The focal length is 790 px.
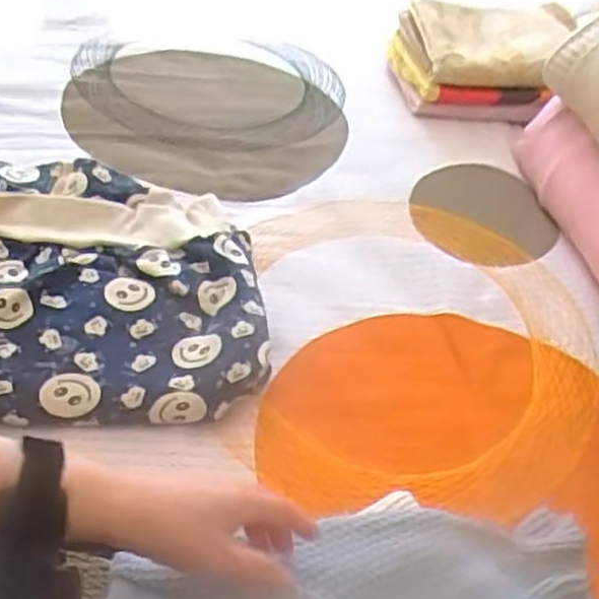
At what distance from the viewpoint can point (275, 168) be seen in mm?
955

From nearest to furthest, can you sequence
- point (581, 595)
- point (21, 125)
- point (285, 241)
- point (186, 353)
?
1. point (581, 595)
2. point (186, 353)
3. point (285, 241)
4. point (21, 125)

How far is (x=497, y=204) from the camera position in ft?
3.19

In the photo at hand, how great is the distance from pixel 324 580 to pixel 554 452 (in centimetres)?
29.5

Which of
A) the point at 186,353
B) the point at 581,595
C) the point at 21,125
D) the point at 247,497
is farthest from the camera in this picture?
the point at 21,125

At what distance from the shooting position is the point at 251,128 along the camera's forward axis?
997mm

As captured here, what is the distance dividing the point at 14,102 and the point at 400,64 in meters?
0.49

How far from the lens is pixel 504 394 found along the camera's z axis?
0.74 metres

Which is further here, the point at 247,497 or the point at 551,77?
the point at 551,77

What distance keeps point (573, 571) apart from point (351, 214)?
0.45 metres

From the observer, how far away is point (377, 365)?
2.442 feet

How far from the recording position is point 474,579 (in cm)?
55.1

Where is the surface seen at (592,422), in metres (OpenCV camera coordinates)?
(0.264, 0.113, 0.735)

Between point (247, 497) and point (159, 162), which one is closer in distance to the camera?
point (247, 497)

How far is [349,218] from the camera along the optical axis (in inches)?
35.36

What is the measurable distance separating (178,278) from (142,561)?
0.990ft

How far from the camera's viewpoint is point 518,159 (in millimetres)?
982

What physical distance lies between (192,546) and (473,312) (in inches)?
18.74

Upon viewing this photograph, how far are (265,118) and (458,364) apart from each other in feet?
1.44

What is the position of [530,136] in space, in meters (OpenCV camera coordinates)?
(0.275, -0.192, 1.013)

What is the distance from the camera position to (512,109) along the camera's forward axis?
3.567 feet

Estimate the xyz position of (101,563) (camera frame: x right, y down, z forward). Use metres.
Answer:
(-0.151, 0.202, 0.576)
